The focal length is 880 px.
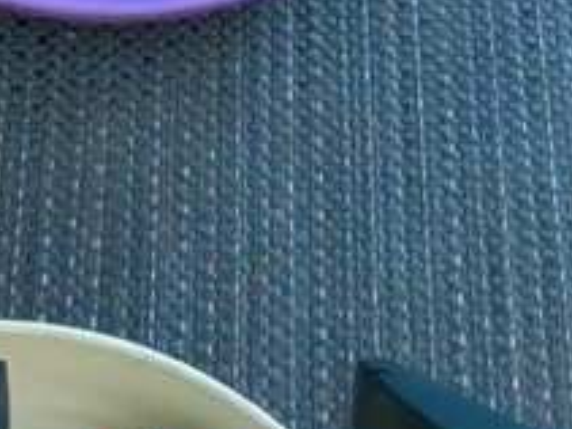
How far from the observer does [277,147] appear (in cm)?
24.5

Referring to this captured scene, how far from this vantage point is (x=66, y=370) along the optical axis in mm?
193

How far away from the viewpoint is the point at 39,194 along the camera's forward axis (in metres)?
0.228

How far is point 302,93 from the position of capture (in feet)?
0.827

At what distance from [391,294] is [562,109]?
0.075 m

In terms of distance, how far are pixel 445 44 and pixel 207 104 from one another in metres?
0.071

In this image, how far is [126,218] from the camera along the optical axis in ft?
0.756

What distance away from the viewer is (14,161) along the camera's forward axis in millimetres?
229

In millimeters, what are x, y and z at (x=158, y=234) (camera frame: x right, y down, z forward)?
(-34, 5, 231)

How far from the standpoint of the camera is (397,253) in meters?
0.242

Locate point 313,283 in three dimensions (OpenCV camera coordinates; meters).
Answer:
(0.006, 0.018, 0.235)

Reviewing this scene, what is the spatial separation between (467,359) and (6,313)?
11.8cm

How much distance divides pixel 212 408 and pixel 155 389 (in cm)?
1.3

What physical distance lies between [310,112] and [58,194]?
2.86 inches

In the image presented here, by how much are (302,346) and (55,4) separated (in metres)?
0.106

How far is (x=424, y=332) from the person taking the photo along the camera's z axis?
0.777 ft

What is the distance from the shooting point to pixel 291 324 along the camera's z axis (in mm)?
230

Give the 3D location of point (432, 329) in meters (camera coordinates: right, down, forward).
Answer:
(0.036, 0.030, 0.238)
